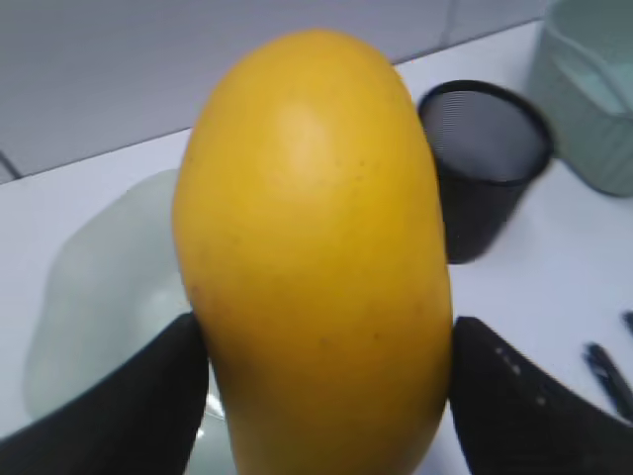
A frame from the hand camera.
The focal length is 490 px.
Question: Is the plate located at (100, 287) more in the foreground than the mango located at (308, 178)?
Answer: No

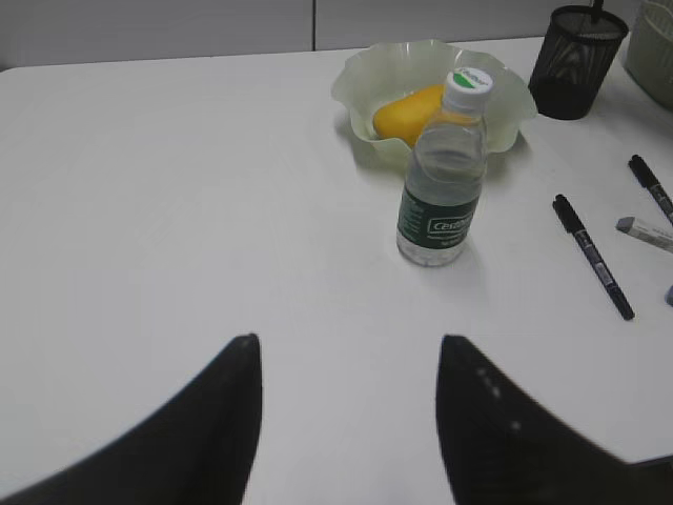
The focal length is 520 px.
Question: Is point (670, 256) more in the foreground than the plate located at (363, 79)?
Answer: Yes

